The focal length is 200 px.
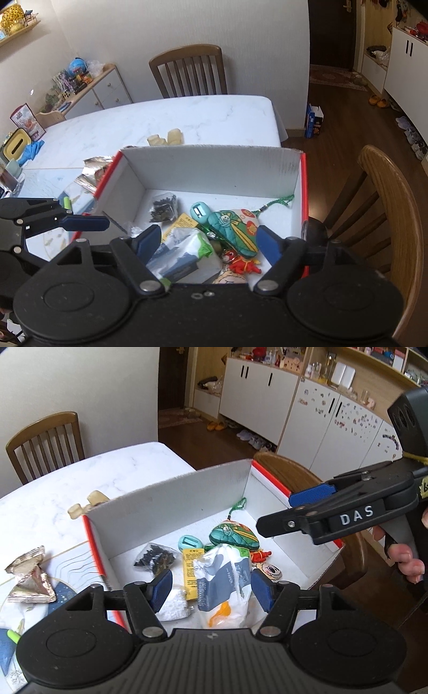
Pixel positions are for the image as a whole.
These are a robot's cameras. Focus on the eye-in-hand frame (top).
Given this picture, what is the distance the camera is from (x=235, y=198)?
0.326m

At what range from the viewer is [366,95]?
163.5 cm

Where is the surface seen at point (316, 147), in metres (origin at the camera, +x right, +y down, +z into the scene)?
(0.783, -0.257, 1.313)

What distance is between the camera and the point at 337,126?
141.4 centimetres

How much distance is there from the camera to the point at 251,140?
406mm

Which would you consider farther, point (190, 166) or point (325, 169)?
point (325, 169)

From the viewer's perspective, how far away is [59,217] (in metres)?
0.157

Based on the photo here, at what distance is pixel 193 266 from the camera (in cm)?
21.6

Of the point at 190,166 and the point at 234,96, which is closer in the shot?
the point at 190,166

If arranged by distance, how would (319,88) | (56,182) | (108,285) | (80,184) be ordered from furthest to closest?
(319,88) → (56,182) → (80,184) → (108,285)

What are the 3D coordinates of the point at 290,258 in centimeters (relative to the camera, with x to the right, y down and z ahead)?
(3.4, 3.2, 7.4)

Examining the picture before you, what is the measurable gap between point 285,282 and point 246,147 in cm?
20.3

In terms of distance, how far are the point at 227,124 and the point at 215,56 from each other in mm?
738

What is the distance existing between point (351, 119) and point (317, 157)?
71.6cm

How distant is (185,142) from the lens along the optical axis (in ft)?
1.454

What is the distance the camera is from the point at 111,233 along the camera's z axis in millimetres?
284

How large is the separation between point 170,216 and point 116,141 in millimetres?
343
